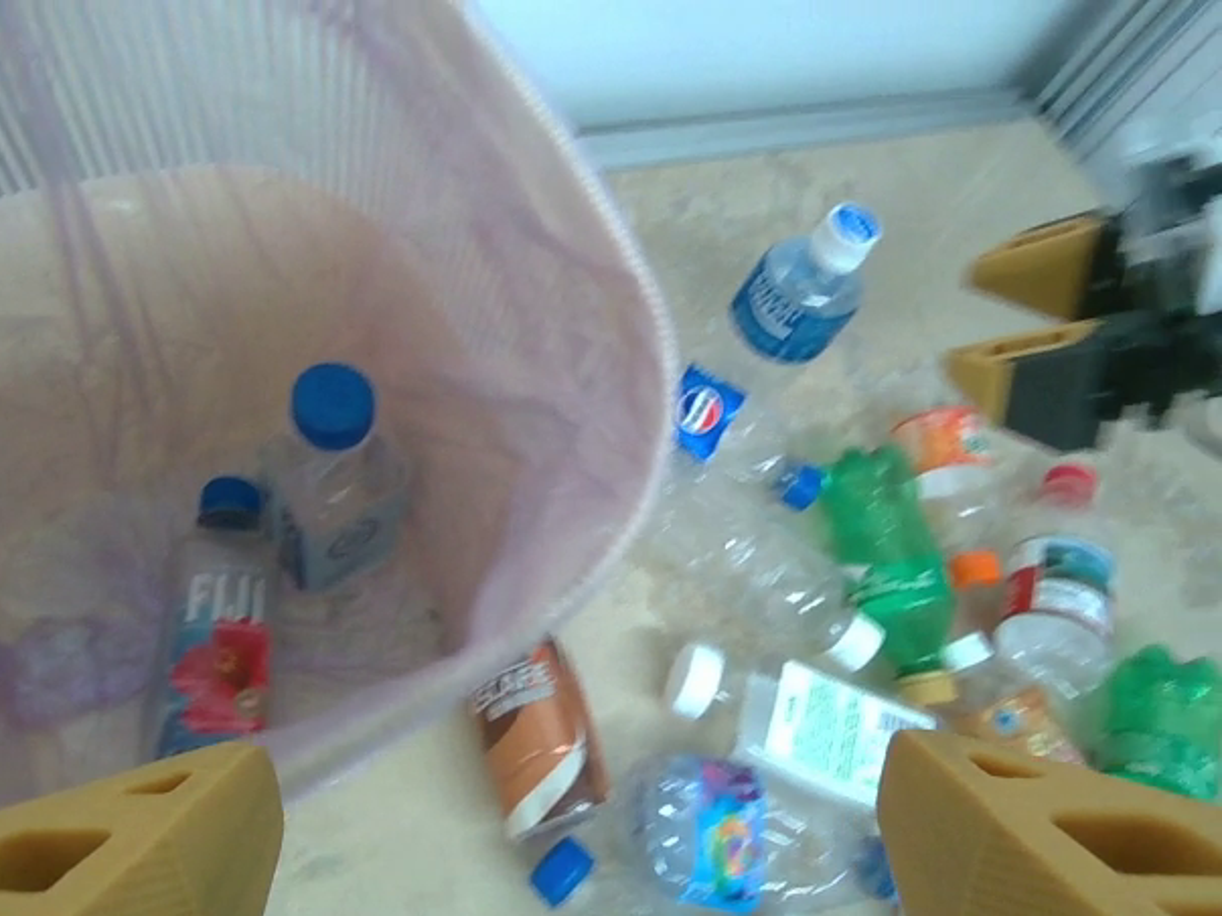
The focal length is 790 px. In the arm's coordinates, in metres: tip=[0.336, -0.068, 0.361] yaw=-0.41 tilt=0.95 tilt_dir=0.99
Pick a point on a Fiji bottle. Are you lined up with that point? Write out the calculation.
Fiji bottle: at (217, 639)
Where the gripper would land if lowered vertically: (415, 861)
Offset right in the image ≈ -0.097 m
Offset up in the image ≈ 0.084 m
Image right, in the arm's axes = (cos(yaw), sin(yaw)) = (cos(-0.41), sin(-0.41)) = (0.917, -0.399)
Image up, in the arm's axes = (-sin(yaw), cos(yaw)) = (0.399, 0.917)
Move = offset right * image right + offset up * image up = -0.097 * (0.917, -0.399) + 0.084 * (0.399, 0.917) = (-0.055, 0.116) m
Goal = tip + move = (0.336, -0.068) + (-0.055, 0.116) = (0.281, 0.048) m
Length of the move = sqrt((-0.055)^2 + 0.116^2) = 0.128 m
Lined up (within 0.02 m)? 0.128 >= 0.02, so no
